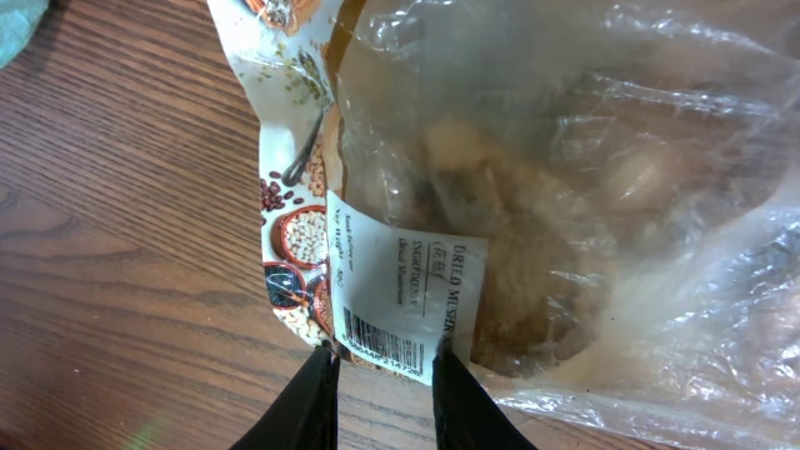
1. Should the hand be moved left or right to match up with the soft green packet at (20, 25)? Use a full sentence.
Relative to the end effector, the soft green packet at (20, 25) falls on the left.
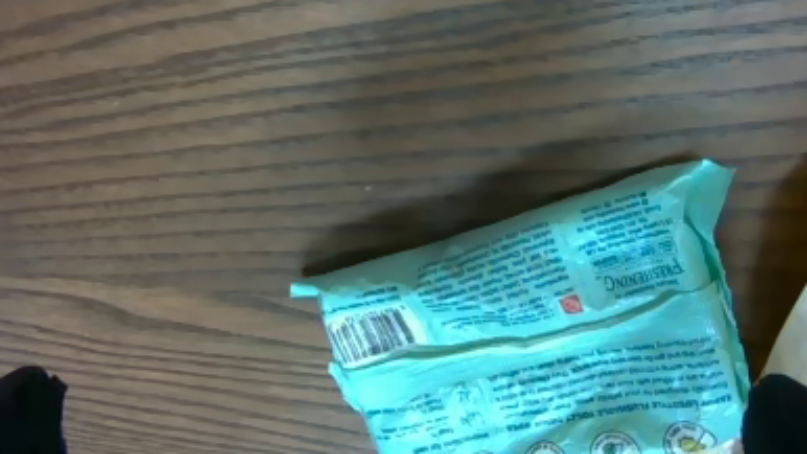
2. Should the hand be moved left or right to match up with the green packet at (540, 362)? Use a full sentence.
Relative to the end effector, the green packet at (540, 362) falls on the right.
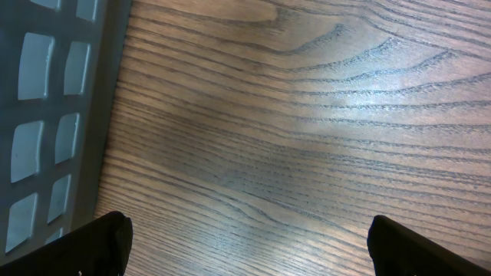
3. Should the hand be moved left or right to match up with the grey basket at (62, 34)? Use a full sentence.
Relative to the end effector, the grey basket at (62, 34) falls on the left.
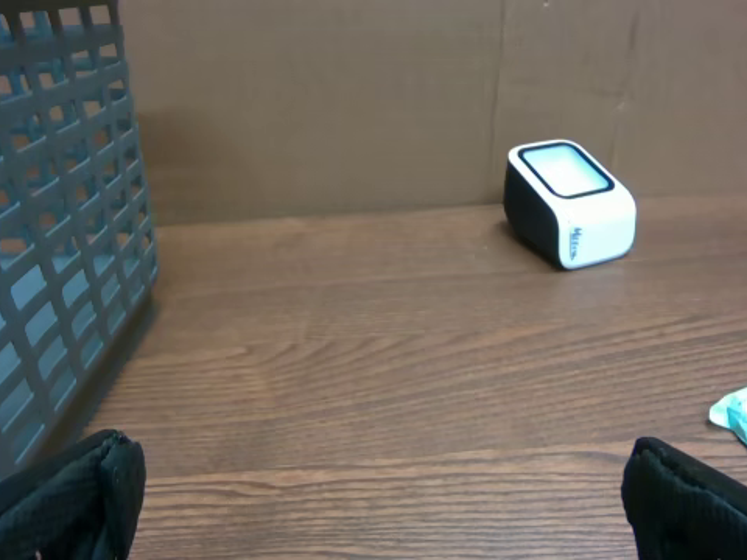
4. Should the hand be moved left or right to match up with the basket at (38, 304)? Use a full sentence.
Relative to the end effector, the basket at (38, 304) falls on the left.
